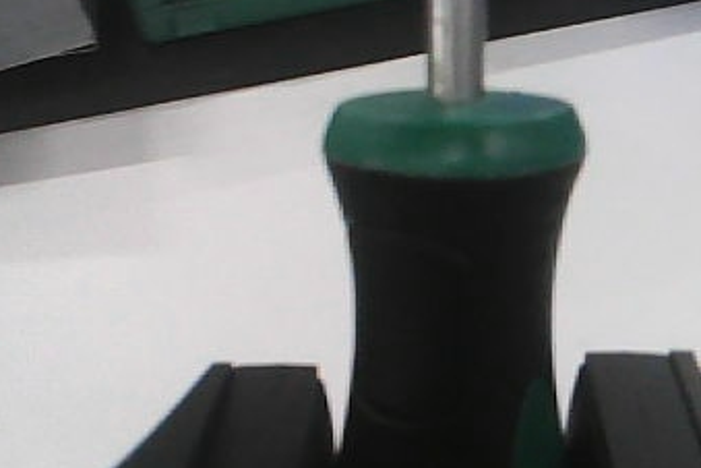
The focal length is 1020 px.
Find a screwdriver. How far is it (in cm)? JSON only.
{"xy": [453, 177], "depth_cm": 9.1}
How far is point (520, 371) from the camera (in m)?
0.099
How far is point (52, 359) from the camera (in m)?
0.624
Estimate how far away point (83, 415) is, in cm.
58.2
